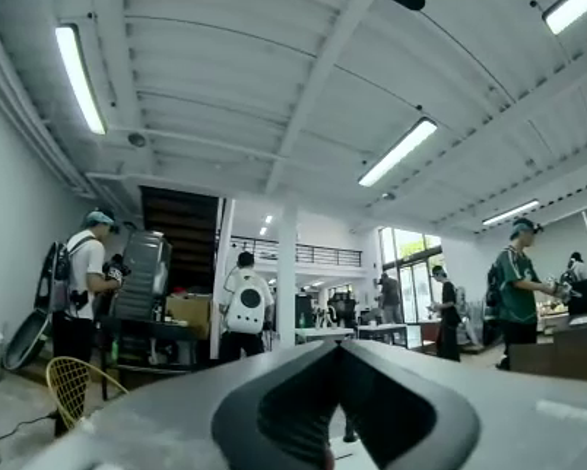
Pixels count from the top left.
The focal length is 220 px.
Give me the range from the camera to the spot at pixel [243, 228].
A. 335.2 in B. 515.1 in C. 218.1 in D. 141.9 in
C.
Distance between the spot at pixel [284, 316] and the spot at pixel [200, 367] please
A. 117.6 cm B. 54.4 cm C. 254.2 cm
A.
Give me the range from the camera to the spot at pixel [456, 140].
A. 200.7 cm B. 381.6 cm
A.
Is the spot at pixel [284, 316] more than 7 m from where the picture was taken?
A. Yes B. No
B.
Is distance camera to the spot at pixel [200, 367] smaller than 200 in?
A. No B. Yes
B.
